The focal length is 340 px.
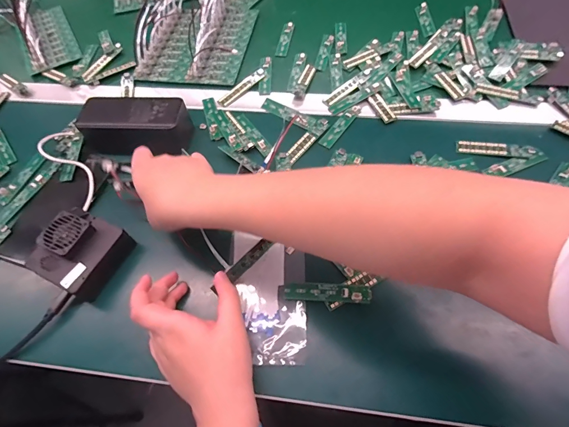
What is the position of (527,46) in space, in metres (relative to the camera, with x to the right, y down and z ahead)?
(0.354, -0.242, 0.494)

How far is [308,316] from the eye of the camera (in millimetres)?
331

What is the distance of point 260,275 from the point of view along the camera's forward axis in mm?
353

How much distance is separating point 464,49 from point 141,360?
1.927 feet

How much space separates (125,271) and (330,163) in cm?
26.7

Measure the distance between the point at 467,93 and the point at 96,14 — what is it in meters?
0.64

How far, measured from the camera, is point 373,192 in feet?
0.73

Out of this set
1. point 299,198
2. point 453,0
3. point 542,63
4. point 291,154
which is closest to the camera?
point 299,198

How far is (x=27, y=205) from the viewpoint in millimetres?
410

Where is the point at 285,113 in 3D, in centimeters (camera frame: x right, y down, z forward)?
(0.1, -13.7, 46.3)

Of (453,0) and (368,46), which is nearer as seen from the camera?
(368,46)

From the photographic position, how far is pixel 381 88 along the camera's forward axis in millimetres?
475

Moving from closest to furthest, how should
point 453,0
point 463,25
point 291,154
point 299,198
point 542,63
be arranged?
point 299,198
point 291,154
point 542,63
point 463,25
point 453,0

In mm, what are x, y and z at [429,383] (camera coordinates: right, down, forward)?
(135, 159, 317)

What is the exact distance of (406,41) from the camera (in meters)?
0.53

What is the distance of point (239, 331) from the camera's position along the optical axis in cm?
29.3

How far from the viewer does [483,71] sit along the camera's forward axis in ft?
1.56

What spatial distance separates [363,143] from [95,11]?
56.1 cm

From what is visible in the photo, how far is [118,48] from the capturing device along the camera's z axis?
556 mm

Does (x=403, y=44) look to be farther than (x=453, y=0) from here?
No

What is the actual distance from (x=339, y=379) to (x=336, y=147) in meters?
0.27

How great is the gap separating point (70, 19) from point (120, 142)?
0.35 metres

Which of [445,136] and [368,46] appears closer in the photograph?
[445,136]
